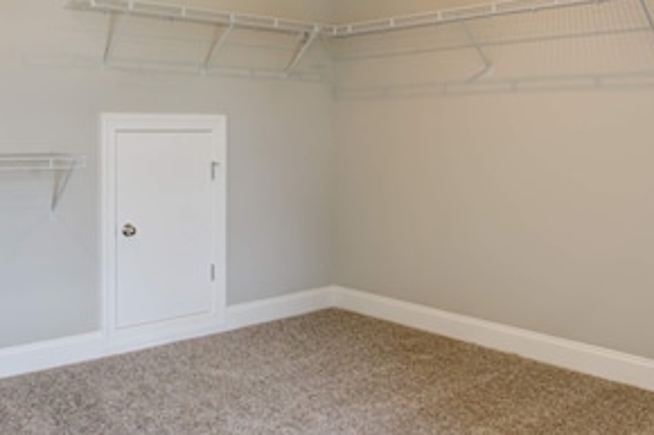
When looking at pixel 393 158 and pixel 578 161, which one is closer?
pixel 578 161

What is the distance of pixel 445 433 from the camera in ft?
10.1

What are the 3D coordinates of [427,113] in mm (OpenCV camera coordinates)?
(608, -669, 4392)

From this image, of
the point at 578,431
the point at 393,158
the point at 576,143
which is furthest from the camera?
the point at 393,158

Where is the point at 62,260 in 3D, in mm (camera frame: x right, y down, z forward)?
(-1427, 234, 3532)

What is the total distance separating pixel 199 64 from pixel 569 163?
84.6 inches

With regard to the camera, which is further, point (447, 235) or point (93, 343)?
point (447, 235)

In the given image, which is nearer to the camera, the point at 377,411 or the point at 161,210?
the point at 377,411

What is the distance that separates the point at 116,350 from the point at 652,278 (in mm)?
2769

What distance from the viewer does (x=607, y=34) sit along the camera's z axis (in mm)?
3642

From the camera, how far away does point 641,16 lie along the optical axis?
351 centimetres

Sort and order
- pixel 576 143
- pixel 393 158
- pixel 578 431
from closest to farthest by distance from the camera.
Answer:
pixel 578 431 → pixel 576 143 → pixel 393 158

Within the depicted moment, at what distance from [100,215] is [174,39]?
1.15 m

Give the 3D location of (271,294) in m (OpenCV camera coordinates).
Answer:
(-0.40, 0.50, 4.66)

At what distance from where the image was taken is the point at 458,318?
14.4 ft

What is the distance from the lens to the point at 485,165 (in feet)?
13.7

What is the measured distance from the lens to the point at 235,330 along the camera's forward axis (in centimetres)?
438

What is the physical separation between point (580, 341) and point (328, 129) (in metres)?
2.04

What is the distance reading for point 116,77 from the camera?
3.64 meters

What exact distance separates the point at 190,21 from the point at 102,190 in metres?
1.17

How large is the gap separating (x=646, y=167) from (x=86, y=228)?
286cm

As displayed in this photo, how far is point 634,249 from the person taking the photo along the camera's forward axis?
370 centimetres

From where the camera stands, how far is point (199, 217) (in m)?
4.16
